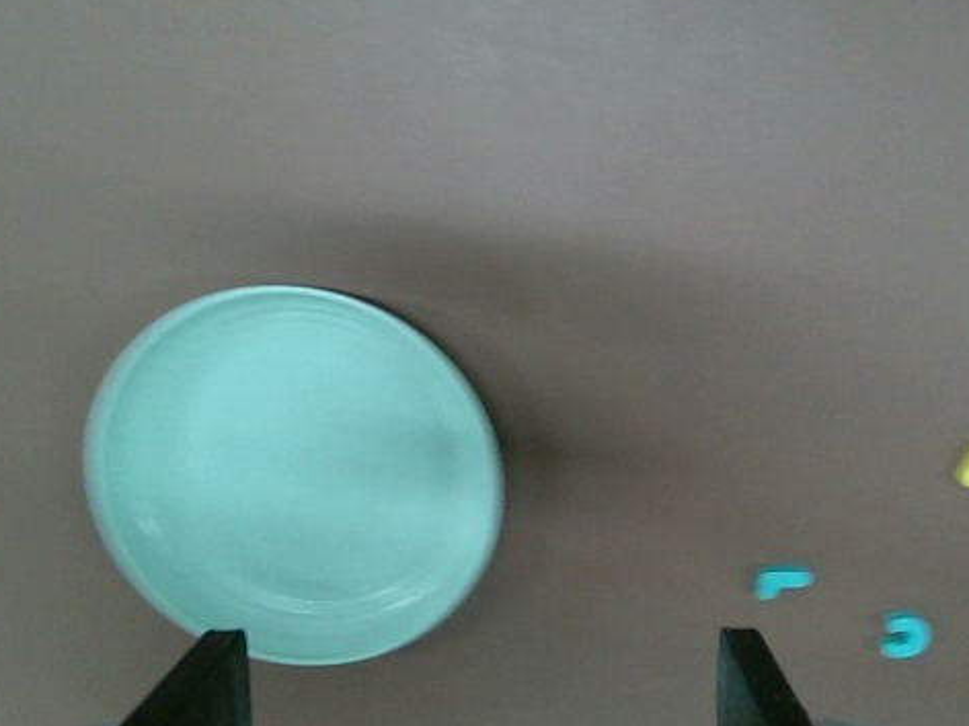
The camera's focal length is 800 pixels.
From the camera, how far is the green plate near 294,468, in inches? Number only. 16.0
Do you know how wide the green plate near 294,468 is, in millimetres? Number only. 199
